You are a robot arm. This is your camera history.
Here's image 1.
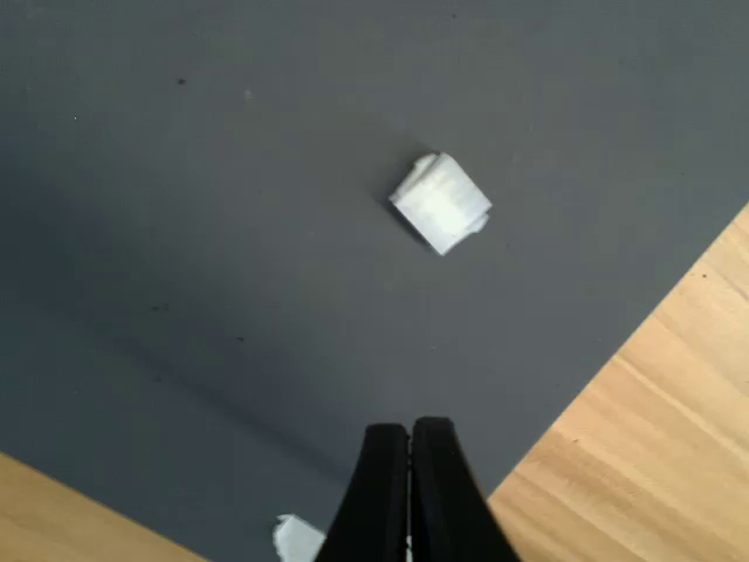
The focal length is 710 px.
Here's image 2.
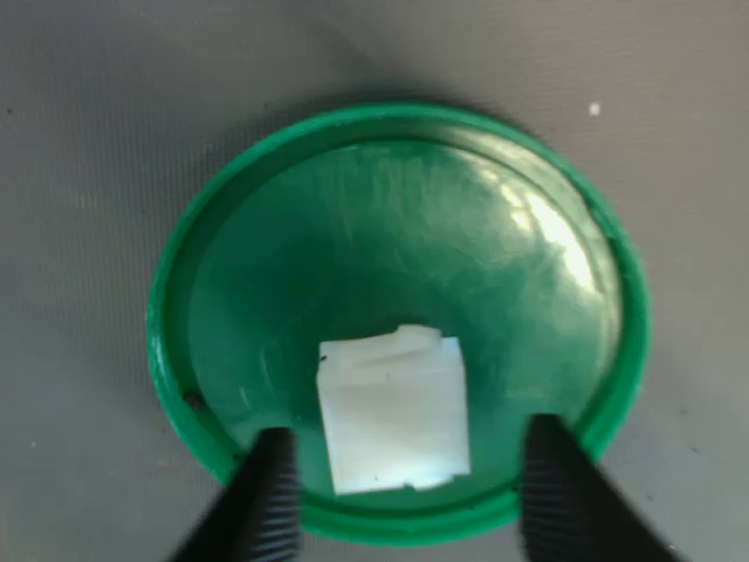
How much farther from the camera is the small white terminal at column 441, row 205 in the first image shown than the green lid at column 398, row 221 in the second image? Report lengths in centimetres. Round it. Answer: 11 centimetres
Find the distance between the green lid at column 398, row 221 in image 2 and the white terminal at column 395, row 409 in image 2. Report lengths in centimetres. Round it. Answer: 3 centimetres
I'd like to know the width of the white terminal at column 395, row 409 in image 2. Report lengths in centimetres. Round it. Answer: 3 centimetres
